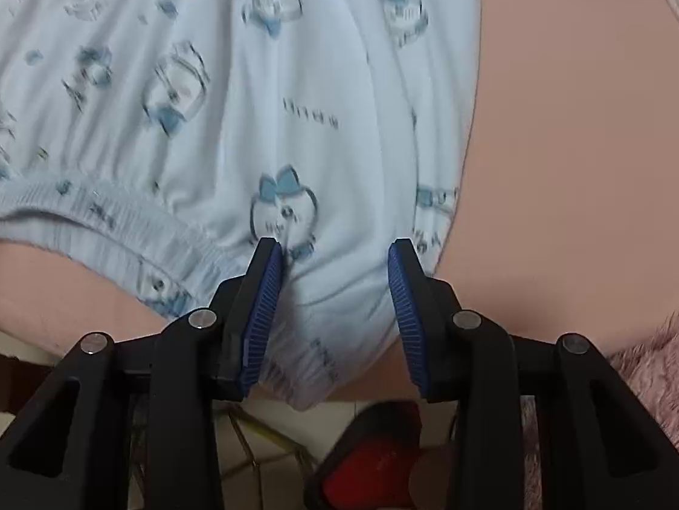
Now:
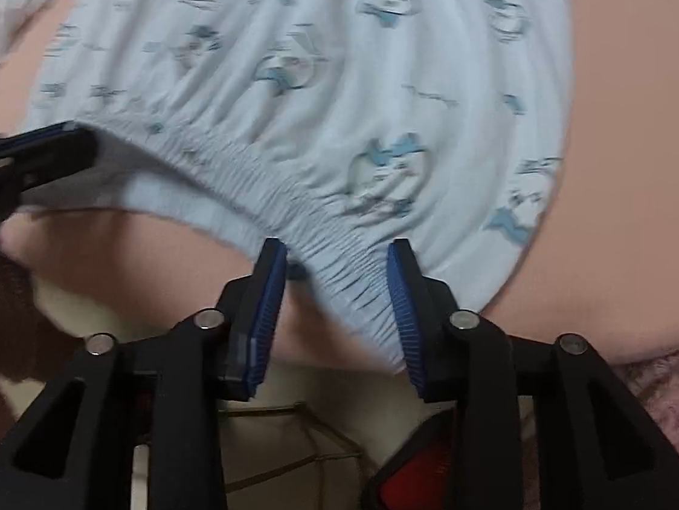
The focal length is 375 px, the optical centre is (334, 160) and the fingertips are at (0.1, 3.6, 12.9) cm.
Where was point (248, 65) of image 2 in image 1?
[129, 86]
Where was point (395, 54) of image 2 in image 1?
[277, 66]
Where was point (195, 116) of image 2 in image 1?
[73, 148]
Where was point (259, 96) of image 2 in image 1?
[139, 123]
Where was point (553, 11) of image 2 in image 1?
[459, 9]
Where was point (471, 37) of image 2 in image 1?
[360, 42]
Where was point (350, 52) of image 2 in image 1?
[233, 65]
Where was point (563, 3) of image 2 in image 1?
[472, 0]
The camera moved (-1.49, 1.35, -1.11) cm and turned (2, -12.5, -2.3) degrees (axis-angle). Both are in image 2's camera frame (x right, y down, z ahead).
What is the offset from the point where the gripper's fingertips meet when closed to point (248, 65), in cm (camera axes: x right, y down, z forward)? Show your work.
In image 1: (129, 86)
Lens distortion: too large to triangulate
Depth ≈ 17.0 cm
Right of the camera ≈ -4.1 cm
Down from the camera ≈ -4.5 cm
Offset = (right, down, depth) - fingertips = (-4.1, -4.5, 17.0) - (0.1, 3.6, 12.9) = (-4.2, -8.1, 4.1) cm
Between the fingers? no
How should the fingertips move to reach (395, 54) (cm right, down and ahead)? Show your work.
In image 1: (277, 66)
Lens distortion: too large to triangulate
Depth ≈ 16.3 cm
Right of the camera ≈ 2.8 cm
Down from the camera ≈ -4.8 cm
Offset = (right, down, depth) - fingertips = (2.8, -4.8, 16.3) - (0.1, 3.6, 12.9) = (2.7, -8.4, 3.4) cm
Between the fingers? no
